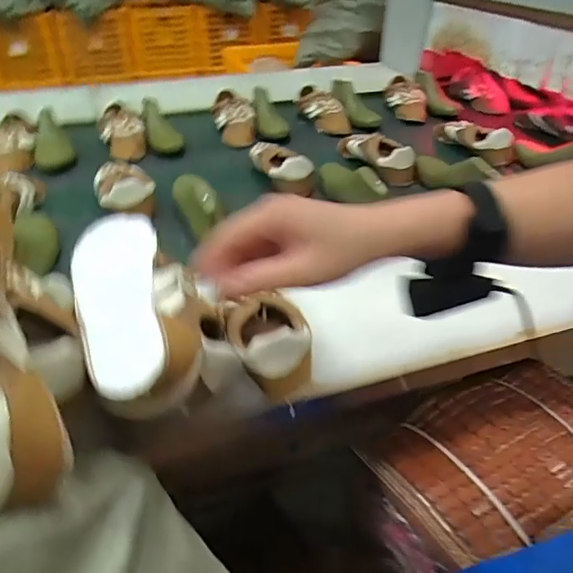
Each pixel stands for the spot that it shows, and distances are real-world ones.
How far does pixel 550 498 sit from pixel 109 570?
49.4 cm

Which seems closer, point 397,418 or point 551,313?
point 551,313

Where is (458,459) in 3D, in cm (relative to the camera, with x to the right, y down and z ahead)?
(21.7, 21.9, 62.4)

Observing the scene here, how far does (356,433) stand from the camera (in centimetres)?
103.5

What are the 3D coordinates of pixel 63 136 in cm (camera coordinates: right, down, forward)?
(-53.3, -35.8, 118.2)

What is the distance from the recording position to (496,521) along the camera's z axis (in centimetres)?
56.3

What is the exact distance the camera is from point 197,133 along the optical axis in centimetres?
123.0

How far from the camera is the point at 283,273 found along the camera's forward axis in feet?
1.014

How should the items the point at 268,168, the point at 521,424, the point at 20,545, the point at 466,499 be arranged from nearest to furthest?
the point at 20,545 → the point at 466,499 → the point at 521,424 → the point at 268,168

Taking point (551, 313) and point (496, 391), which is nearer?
point (551, 313)

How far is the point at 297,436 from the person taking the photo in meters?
1.042

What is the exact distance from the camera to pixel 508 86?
59.85 inches

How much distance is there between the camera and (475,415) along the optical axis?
678mm

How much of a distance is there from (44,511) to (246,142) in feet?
3.659

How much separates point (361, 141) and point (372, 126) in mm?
251

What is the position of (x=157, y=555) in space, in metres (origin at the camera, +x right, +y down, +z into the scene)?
(-0.102, 0.212, 0.390)

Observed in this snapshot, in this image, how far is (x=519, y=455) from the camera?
0.626 meters

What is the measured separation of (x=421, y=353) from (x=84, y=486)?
0.378 meters

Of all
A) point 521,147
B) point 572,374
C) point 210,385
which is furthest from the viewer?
point 572,374

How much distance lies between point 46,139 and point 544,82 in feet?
3.873

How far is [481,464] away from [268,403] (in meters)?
0.298

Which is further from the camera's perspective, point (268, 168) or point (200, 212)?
point (268, 168)

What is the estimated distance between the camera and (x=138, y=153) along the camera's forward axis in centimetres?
116.9
